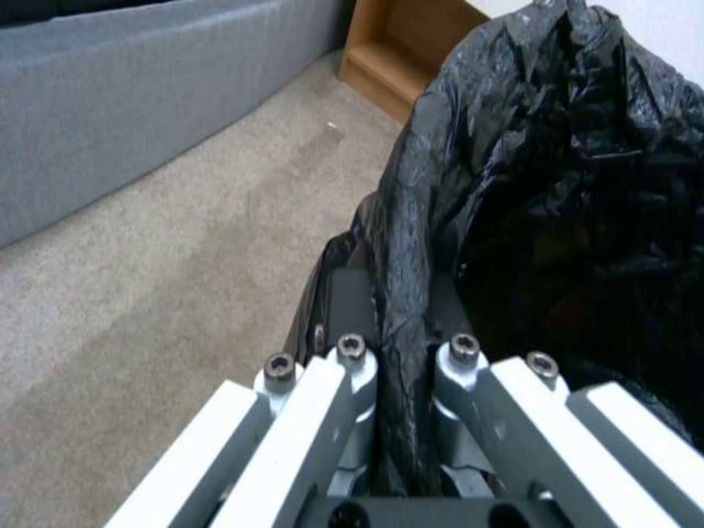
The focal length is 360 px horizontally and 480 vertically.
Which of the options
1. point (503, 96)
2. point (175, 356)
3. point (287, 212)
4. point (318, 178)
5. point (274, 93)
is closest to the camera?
point (503, 96)

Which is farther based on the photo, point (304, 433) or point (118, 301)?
point (118, 301)

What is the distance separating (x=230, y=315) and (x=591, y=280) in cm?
42.6

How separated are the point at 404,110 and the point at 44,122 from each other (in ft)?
2.538

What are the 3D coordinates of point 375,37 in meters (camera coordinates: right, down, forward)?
(0.077, -0.520, 1.098)

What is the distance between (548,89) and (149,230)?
53.1cm

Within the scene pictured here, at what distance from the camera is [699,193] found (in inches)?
6.20

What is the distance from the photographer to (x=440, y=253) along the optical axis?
0.141 m

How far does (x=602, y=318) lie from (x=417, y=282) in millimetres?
150

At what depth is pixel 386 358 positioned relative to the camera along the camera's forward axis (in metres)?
0.100

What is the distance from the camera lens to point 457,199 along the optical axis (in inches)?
5.54

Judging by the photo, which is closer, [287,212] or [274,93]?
[287,212]

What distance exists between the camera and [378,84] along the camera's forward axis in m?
0.974

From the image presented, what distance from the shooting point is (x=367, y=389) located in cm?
9.1

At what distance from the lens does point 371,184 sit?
0.787 metres

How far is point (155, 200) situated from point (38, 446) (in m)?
0.297

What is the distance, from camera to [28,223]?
432mm

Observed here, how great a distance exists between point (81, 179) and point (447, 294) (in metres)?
0.531

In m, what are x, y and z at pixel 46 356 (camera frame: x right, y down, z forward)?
(-0.328, 0.076, 0.383)

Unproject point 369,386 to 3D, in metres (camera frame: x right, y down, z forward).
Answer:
(0.005, 0.024, 0.092)

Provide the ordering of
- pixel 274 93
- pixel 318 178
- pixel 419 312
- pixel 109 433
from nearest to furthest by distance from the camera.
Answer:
pixel 419 312, pixel 109 433, pixel 318 178, pixel 274 93

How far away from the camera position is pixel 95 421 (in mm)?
367

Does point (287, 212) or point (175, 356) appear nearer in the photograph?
point (175, 356)
